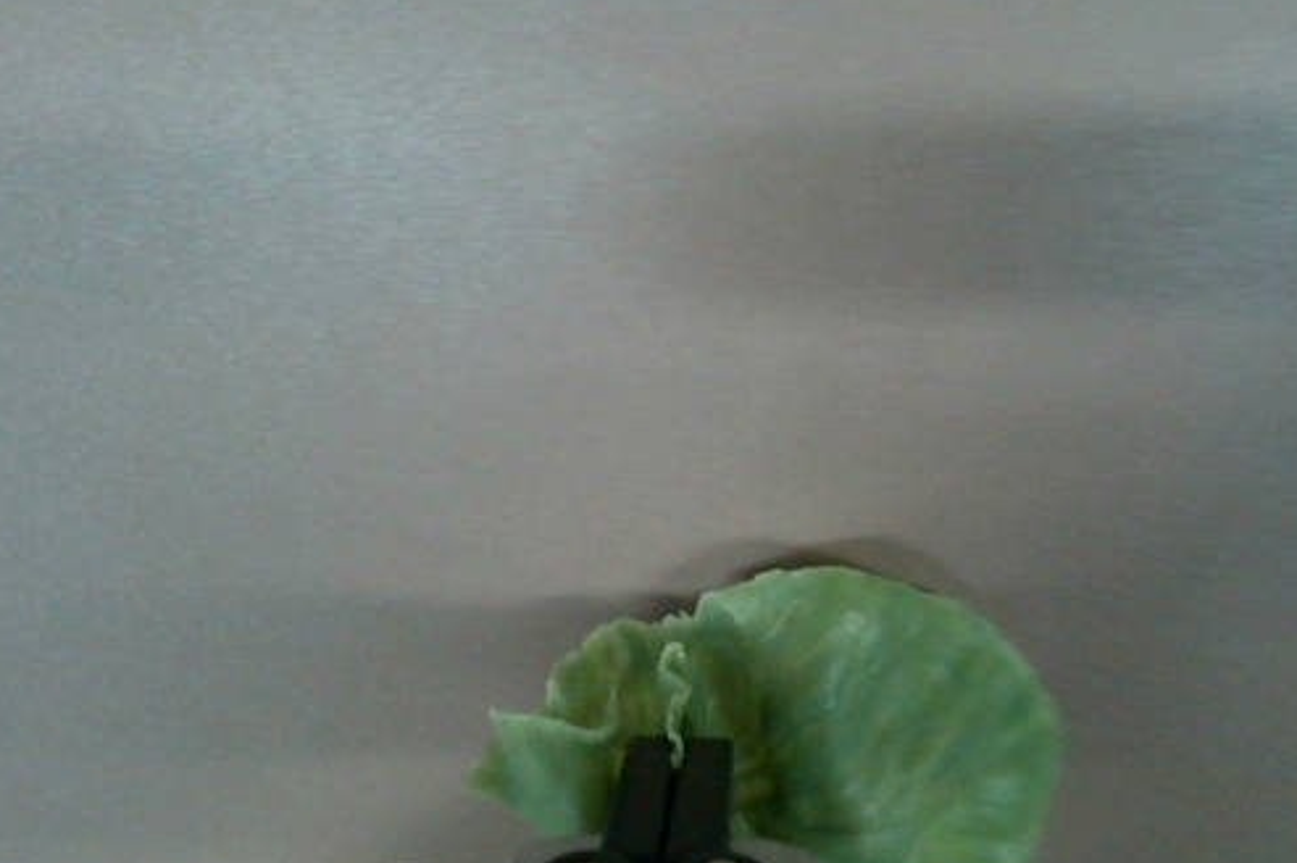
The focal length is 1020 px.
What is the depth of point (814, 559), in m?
0.192
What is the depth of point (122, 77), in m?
0.173
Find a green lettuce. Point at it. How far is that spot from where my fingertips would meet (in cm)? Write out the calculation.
Where the fingertips would meet: pixel (678, 828), depth ≈ 16.4 cm
Green lettuce: pixel (887, 722), depth ≈ 17.5 cm
Ahead = object depth − fingertip depth = 17.5 − 16.4 = 1.1 cm
Right of the fingertips ≈ 3.5 cm
Down from the fingertips ≈ -1.4 cm
Straight-line distance = √(ahead² + right² + down²) = √(1.1² + 3.5² + (-1.4)²) = 3.9 cm
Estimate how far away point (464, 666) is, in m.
0.198
